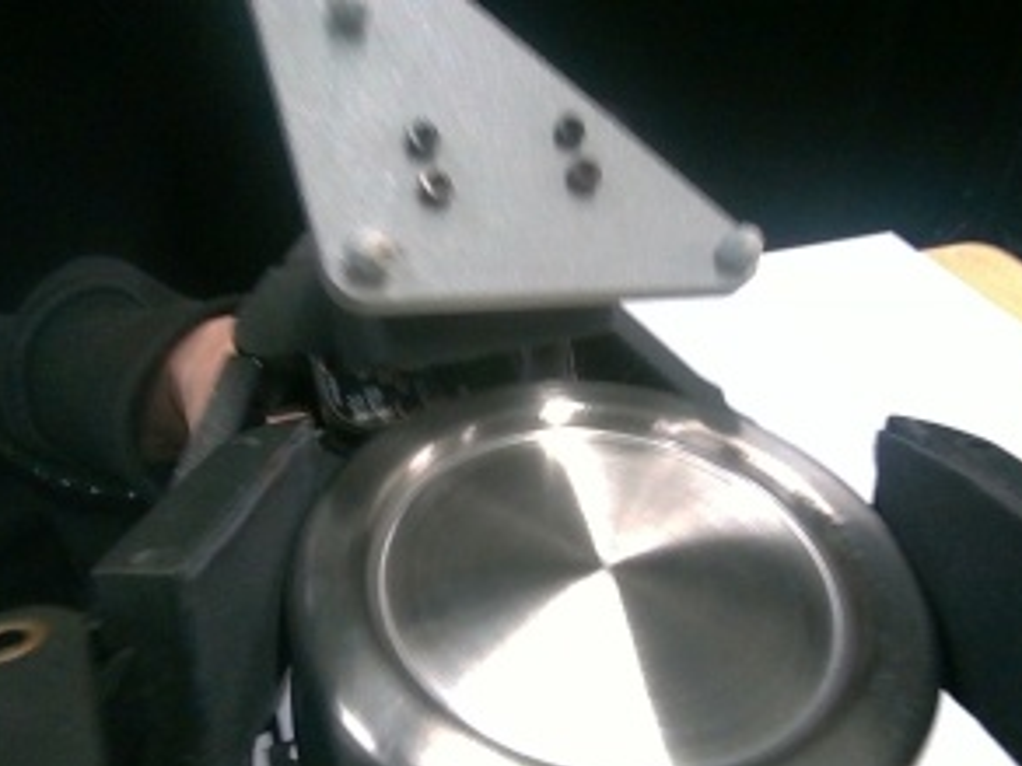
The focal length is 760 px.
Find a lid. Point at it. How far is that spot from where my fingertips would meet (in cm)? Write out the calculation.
Where the fingertips would meet: at (587, 463), depth ≈ 11.2 cm
Lid: at (614, 631), depth ≈ 7.5 cm
Forward = object depth - fingertip depth = 7.5 - 11.2 = -3.7 cm
Right of the fingertips ≈ 0.0 cm
Down from the fingertips ≈ 1.5 cm
Distance = sqrt(forward^2 + right^2 + down^2) = sqrt((-3.7)^2 + 0.0^2 + 1.5^2) = 4.0 cm
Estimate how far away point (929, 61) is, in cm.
113.9
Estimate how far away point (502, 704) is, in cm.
6.9
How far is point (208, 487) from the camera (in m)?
0.076
